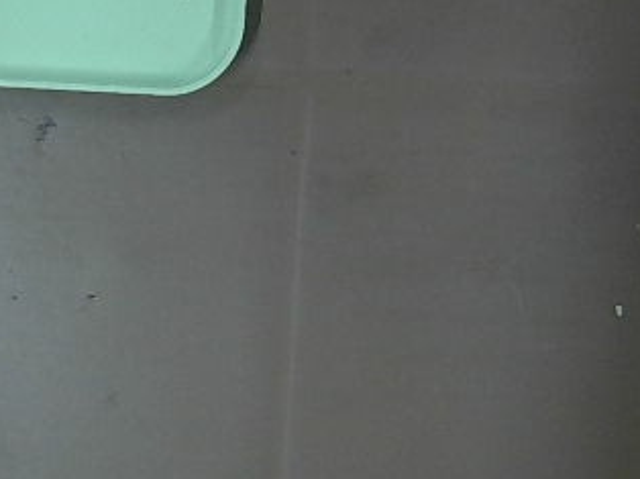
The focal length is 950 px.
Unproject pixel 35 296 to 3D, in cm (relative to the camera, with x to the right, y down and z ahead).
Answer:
(-13.6, 2.7, 44.6)

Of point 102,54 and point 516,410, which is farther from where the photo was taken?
point 516,410

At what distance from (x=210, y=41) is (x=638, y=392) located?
0.267 m

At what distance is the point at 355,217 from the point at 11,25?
0.598 feet

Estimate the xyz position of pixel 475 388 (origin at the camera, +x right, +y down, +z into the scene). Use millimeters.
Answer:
(76, 73, 470)

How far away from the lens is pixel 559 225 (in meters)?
0.460

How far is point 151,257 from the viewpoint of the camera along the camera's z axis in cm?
44.8

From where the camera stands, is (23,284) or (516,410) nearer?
(23,284)

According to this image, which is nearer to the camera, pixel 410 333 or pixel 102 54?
pixel 102 54

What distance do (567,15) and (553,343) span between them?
15.5cm

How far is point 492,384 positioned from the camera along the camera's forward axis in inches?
18.52

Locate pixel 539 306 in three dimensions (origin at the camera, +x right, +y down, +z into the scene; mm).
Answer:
(105, 32, 466)

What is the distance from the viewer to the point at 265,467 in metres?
0.469

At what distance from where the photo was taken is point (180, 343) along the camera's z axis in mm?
455

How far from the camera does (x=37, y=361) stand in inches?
17.78

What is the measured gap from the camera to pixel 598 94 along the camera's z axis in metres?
0.451

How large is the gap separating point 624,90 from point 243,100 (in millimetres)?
176

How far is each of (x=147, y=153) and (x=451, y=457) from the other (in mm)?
210

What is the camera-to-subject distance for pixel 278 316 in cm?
45.7

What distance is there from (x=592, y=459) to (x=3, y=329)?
296 millimetres

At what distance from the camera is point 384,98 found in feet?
1.456
